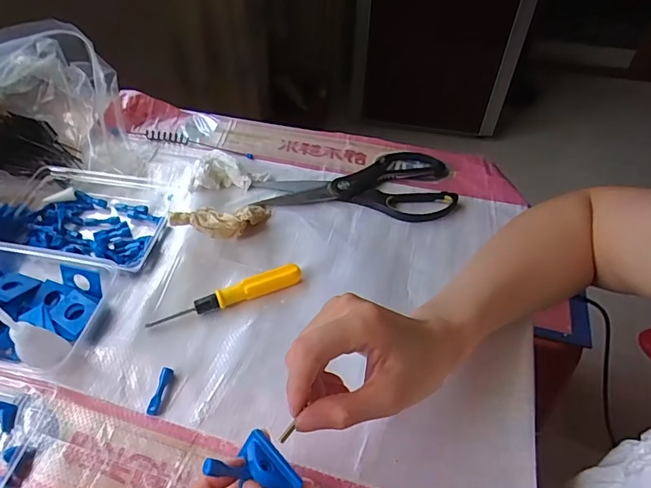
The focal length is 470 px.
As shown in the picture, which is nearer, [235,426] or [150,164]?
[235,426]

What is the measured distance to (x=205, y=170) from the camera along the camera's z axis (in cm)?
51.2

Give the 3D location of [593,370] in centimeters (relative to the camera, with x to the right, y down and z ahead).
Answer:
(41.3, 19.6, 76.0)

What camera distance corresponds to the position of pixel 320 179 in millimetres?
545

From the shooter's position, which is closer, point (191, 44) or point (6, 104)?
point (6, 104)

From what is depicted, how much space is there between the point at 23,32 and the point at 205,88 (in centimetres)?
128.7

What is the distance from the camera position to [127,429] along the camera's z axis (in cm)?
34.3

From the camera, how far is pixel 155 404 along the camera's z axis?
0.356 metres

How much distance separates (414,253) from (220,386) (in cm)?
22.6

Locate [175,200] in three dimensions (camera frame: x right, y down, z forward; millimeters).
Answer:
(-173, -50, 522)

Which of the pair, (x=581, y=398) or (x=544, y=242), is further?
(x=581, y=398)

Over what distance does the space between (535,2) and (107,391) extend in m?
2.598

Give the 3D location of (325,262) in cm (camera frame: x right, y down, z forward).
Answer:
(-0.1, 1.8, 45.8)

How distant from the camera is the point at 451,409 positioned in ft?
1.199

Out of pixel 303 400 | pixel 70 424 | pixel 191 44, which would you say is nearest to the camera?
pixel 303 400

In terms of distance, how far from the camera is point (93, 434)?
340 millimetres

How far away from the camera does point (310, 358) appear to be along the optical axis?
0.262m

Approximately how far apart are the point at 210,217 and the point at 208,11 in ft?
3.958

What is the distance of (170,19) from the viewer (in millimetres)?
1413

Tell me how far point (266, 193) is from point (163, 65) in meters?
1.319

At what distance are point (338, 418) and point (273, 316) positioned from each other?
0.165 m

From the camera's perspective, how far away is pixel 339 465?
33.3 centimetres

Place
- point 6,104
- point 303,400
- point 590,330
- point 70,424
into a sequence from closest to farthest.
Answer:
point 303,400
point 70,424
point 6,104
point 590,330
